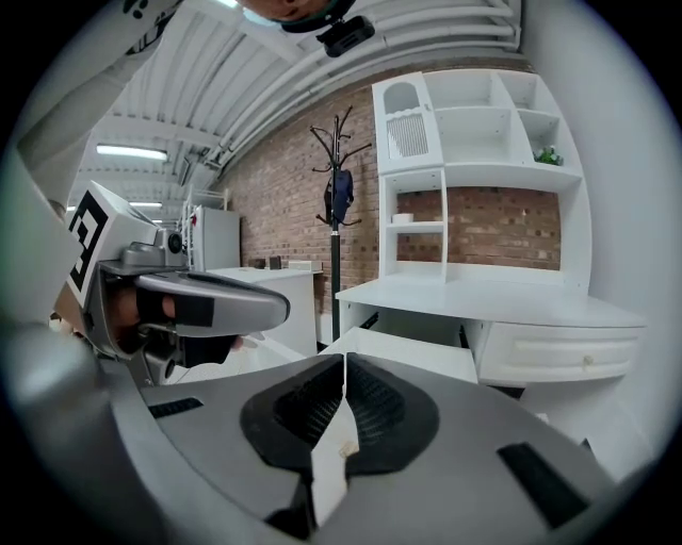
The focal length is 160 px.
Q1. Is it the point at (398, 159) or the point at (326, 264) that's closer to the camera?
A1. point at (398, 159)

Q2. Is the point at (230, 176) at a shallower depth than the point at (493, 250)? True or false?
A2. False

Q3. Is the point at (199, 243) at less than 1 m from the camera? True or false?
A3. False

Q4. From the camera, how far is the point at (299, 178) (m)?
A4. 1.42

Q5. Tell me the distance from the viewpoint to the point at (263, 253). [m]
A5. 1.86

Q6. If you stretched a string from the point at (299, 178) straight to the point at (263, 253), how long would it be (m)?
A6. 1.00

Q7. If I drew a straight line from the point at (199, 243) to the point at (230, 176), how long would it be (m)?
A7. 1.61

